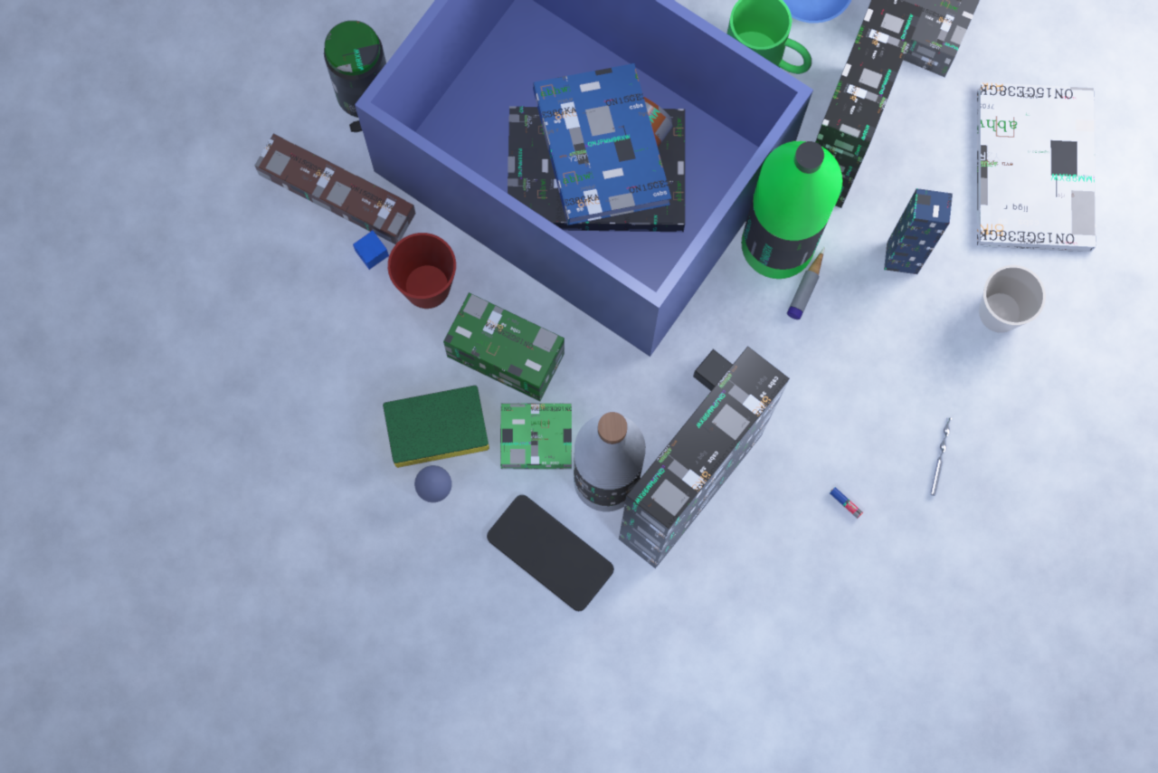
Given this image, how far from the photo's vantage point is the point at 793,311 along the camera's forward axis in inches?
89.97

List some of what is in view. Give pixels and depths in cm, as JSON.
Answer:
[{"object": "box", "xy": [504, 347], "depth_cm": 221.3}]

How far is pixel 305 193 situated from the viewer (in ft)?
7.56

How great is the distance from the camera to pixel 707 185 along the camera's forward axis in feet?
7.66

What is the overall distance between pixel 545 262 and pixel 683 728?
54.7 cm

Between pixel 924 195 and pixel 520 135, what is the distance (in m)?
0.49

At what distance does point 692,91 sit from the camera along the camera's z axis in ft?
7.62

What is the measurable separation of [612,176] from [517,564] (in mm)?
452

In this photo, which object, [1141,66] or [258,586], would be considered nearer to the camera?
[258,586]

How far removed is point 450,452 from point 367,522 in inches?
4.98

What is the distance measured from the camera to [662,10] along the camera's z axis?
216.6 cm

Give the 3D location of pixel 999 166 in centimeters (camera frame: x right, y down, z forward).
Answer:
(50.0, -26.2, 232.3)

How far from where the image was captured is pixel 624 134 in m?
2.22

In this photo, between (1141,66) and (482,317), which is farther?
(1141,66)

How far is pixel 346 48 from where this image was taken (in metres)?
2.21

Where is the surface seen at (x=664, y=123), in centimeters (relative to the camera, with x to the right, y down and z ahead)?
(9.9, -30.4, 225.7)

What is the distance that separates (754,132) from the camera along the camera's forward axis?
2312 millimetres

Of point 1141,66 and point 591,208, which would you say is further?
point 1141,66
